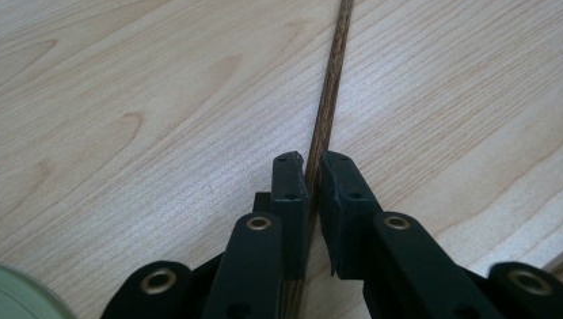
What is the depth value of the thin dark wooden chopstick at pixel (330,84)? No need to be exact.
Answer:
13cm
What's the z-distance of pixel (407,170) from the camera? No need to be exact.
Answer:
11cm
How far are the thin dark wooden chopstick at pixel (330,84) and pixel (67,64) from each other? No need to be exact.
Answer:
12cm
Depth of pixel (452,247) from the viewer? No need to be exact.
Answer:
10cm
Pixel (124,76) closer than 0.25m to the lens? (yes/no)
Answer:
yes
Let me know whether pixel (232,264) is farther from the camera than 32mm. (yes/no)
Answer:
yes
